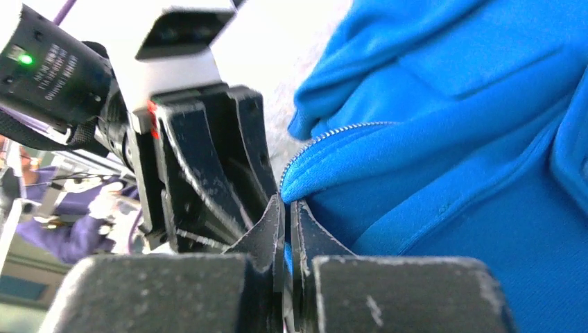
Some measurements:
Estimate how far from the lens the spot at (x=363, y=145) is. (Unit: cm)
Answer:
Approximately 14.6 centimetres
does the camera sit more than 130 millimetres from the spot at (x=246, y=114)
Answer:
Yes
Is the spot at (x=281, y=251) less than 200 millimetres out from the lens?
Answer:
Yes
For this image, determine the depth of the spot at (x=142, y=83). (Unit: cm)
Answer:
Approximately 16.0 centimetres
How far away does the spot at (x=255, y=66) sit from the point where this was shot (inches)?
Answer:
Approximately 28.4 inches
